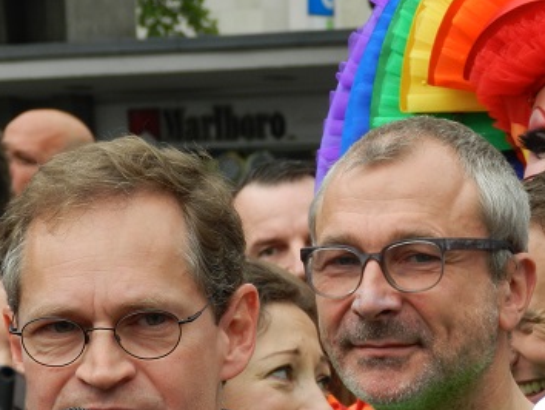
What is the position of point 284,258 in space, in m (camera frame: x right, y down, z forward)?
(0.04, 0.19, 5.97)

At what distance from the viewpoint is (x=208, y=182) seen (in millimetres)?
2970

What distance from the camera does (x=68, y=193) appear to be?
2854 millimetres

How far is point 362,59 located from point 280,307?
34.8 inches

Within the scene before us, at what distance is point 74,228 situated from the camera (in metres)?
2.80

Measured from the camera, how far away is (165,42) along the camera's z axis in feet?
45.8

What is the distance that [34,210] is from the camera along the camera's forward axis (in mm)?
2912

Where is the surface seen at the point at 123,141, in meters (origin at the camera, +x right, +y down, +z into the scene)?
(-0.26, -0.11, 3.01)

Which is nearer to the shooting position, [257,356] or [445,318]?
[445,318]

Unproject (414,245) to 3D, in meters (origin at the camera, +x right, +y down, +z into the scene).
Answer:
(0.29, 0.08, 3.48)

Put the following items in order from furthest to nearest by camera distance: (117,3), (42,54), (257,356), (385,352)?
(117,3) > (42,54) > (257,356) > (385,352)

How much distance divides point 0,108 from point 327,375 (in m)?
10.9

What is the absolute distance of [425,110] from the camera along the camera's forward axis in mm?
4783

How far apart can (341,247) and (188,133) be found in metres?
12.1

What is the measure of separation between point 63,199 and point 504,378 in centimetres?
112

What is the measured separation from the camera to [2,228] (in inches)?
120

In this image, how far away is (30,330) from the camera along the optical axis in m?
2.79

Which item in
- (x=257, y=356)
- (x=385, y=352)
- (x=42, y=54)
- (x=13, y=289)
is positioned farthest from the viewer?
(x=42, y=54)

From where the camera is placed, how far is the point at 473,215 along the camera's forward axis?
3565 millimetres

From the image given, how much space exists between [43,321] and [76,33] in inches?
554

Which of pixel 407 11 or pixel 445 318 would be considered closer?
pixel 445 318

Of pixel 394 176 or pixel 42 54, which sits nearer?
pixel 394 176

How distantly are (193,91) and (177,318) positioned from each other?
12867 mm
